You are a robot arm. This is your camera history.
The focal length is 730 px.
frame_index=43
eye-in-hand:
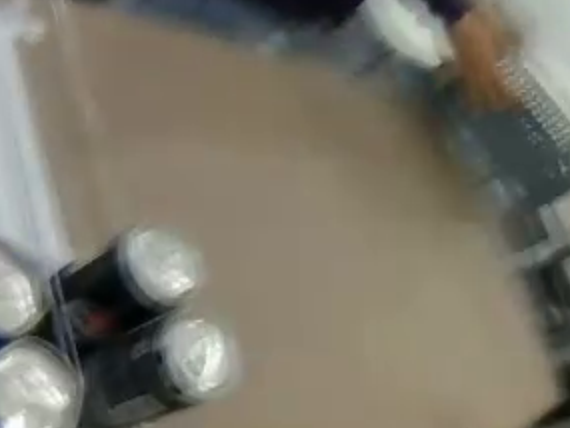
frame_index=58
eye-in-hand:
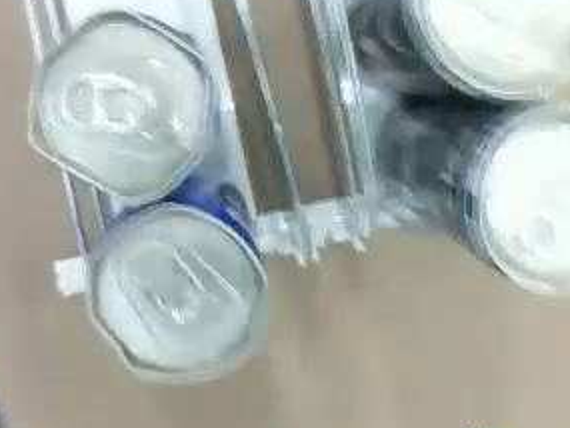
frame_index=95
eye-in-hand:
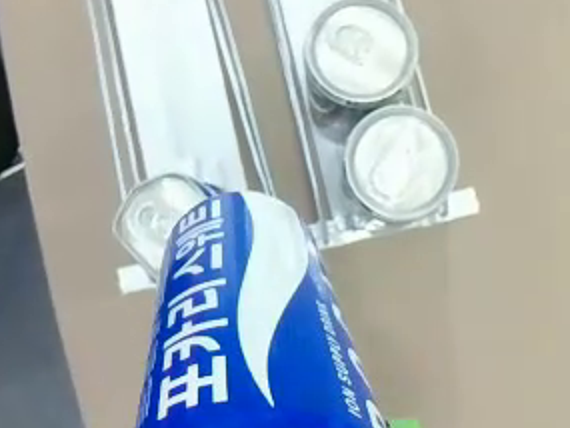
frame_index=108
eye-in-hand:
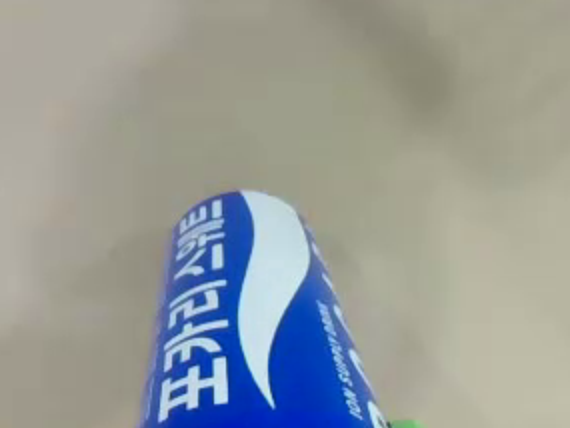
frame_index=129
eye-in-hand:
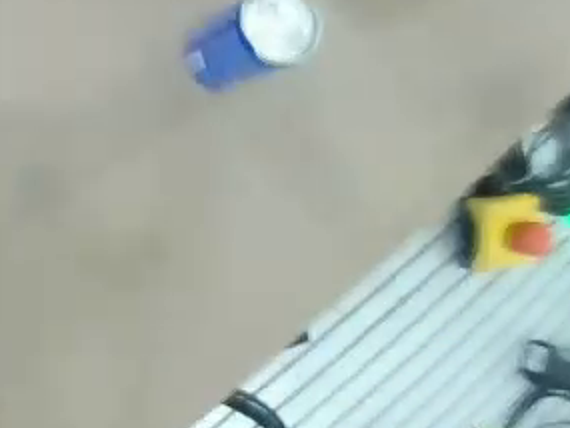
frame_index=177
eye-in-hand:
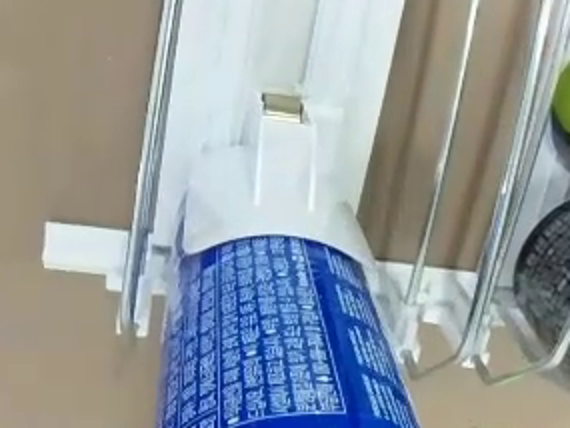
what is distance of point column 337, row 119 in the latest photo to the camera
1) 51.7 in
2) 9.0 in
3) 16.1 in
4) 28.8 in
2)
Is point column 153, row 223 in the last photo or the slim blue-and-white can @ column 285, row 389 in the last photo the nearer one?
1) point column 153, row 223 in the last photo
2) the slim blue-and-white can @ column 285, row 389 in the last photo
2)
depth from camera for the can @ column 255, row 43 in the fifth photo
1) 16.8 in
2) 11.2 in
1)
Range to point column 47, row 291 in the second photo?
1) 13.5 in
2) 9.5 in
1)
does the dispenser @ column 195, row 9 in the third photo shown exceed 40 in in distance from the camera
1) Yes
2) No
2)
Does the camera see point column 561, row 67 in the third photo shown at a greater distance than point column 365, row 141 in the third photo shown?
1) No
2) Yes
2)
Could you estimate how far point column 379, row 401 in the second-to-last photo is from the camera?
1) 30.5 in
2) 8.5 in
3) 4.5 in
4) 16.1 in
1)
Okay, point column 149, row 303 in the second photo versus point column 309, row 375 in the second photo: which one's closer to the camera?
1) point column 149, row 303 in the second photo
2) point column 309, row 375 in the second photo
1)
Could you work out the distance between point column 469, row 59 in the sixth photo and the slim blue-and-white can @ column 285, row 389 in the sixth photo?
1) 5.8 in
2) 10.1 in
1)
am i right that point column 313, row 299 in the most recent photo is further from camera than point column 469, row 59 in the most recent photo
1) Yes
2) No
2)
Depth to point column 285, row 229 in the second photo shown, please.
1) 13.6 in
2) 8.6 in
1)
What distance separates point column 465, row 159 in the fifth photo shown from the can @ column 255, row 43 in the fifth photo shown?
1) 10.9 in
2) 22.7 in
1)
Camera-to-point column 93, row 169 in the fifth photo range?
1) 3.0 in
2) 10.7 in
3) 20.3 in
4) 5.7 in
3)
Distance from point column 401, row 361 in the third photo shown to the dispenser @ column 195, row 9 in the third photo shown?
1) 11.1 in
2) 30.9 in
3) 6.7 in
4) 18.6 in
1)
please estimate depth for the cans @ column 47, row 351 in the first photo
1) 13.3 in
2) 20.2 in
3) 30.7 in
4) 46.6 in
1)
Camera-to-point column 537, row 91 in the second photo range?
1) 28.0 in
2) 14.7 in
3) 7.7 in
3)
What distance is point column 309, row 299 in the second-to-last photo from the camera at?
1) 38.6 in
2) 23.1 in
2)
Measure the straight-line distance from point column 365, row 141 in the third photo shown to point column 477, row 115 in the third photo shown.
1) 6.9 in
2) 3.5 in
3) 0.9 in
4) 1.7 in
1)
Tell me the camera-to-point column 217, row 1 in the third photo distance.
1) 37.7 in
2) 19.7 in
2)
